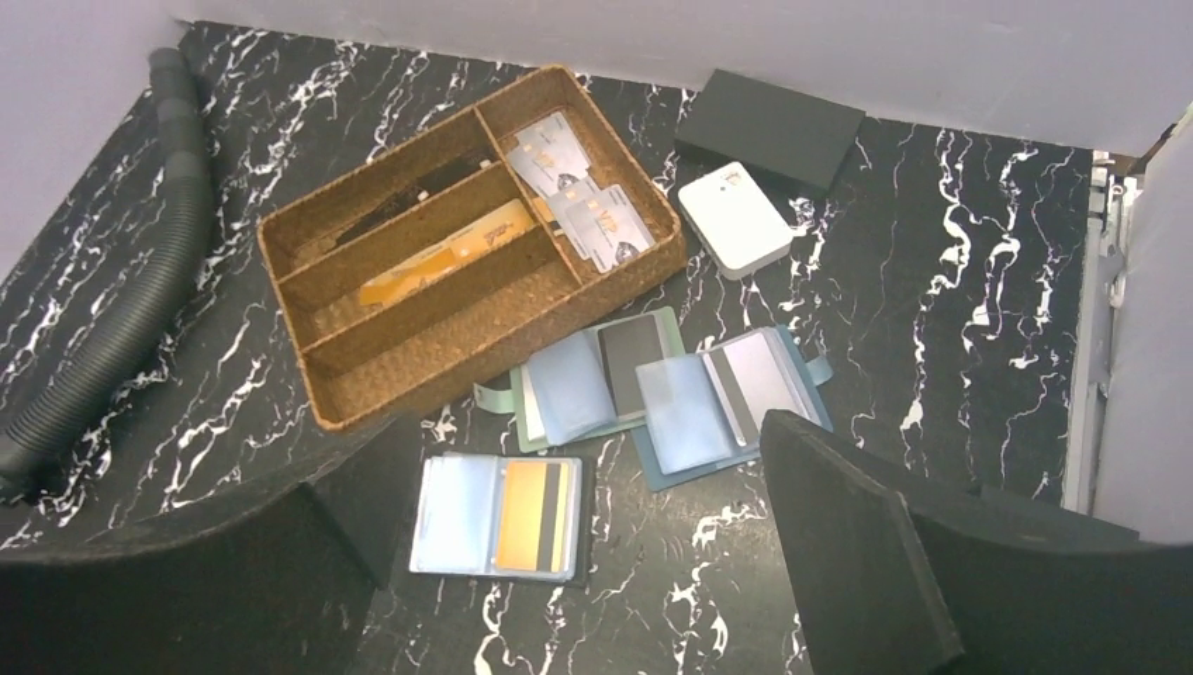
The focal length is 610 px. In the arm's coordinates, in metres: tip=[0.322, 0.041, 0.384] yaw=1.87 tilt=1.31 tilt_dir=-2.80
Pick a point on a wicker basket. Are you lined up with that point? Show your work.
Wicker basket: at (424, 381)
Spot straight below the gripper: (668, 559)
Gap right in the image ≈ -0.188 m
Gap up in the image ≈ 0.139 m
Image right, in the arm's axes = (cos(yaw), sin(yaw)) = (cos(1.87), sin(1.87)) = (-0.295, 0.956)
Image up, in the arm's axes = (-sin(yaw), cos(yaw)) = (-0.956, -0.295)
Move = gap right × image right + gap up × image up = -0.188 × (-0.295, 0.956) + 0.139 × (-0.956, -0.295) = (-0.077, -0.221) m
Goal = tip + move = (0.322, 0.041) + (-0.077, -0.221) = (0.245, -0.180) m
Length of the move = √((-0.077)² + (-0.221)²) = 0.234 m
Lined up (within 0.02 m)? 0.234 ≥ 0.02, so no
